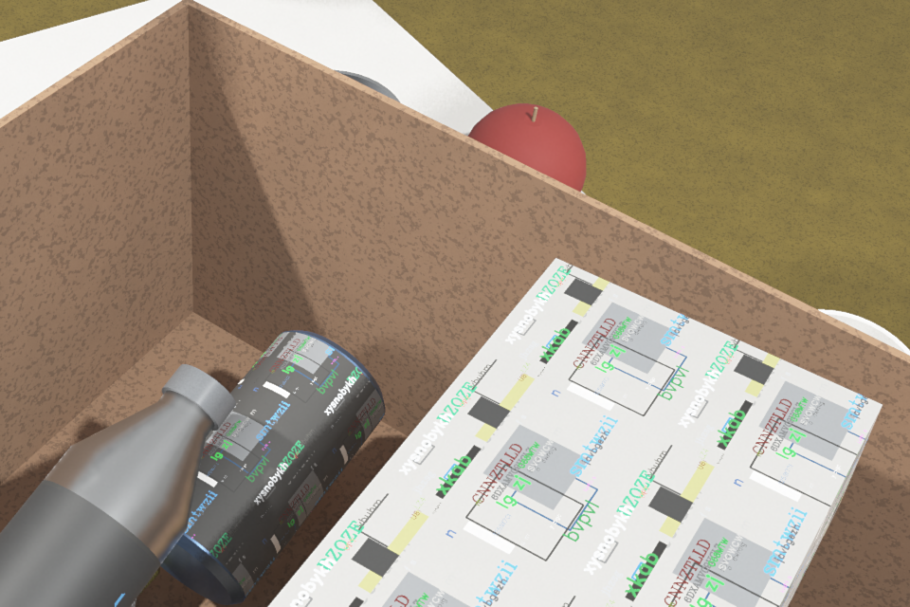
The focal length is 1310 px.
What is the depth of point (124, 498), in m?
0.520
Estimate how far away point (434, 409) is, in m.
0.472
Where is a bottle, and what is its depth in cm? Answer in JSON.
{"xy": [113, 504], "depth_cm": 51.8}
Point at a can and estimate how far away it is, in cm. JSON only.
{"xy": [273, 462], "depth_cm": 59.3}
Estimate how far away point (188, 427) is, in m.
0.552
